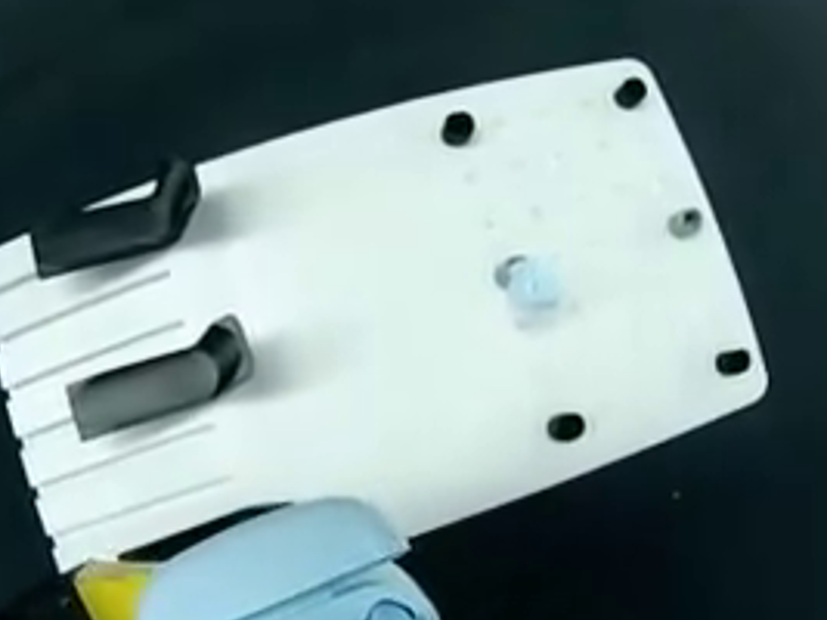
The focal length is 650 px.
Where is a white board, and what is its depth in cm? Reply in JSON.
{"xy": [351, 240], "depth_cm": 23.7}
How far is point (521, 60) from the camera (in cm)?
25.2
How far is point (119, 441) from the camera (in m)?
0.231
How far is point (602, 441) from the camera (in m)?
0.242
